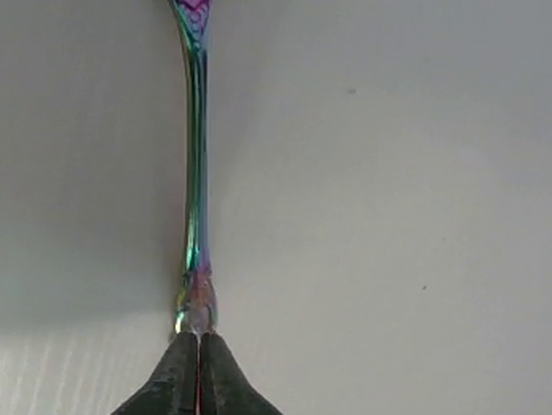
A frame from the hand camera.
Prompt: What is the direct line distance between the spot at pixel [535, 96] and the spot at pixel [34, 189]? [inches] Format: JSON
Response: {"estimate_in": 6.3}

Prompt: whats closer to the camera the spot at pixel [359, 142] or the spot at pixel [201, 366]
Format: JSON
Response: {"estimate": "spot at pixel [201, 366]"}

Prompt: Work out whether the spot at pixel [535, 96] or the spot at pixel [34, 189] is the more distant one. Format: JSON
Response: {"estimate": "spot at pixel [535, 96]"}

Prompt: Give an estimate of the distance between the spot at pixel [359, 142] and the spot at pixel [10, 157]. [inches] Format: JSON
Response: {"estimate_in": 3.6}

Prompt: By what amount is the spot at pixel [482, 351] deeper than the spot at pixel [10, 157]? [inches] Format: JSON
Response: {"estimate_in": 5.4}

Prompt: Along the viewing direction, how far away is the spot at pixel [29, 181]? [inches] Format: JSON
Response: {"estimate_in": 4.9}

